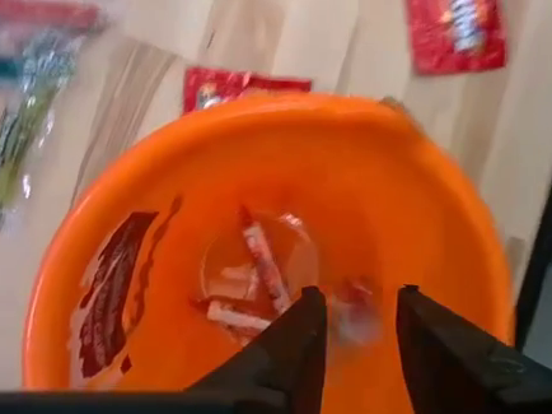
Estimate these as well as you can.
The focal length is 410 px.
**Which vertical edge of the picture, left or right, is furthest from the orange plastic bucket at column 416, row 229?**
Left

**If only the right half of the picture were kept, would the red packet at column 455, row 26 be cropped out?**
No

